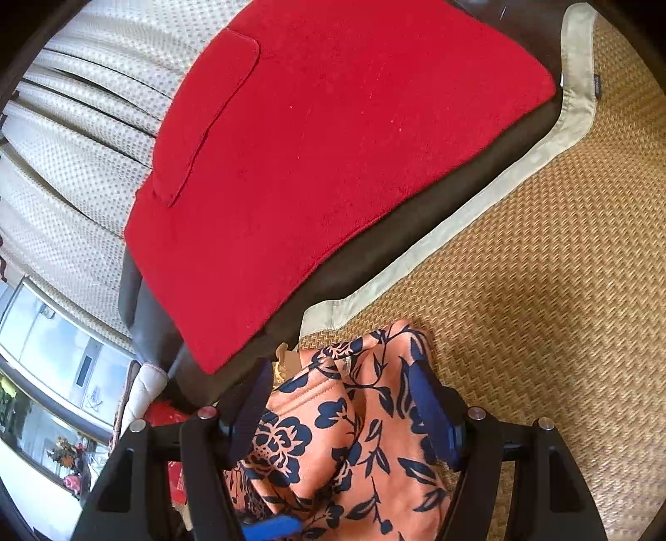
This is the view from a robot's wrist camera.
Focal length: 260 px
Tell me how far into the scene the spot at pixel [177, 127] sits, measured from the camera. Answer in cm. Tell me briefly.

Roughly 38.0 cm from the viewpoint.

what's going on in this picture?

a gripper is over a bunched-up floral cloth on a woven mat, with a red fabric item lying on a dark surface nearby and pale curtains in the background.

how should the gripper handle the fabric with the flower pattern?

pinch a fold of it firmly and lift slowly so it doesn't slip or snag.

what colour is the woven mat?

golden tan with a pale beige border

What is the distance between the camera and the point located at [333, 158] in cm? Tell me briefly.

The camera is 31.1 cm from the point located at [333, 158].

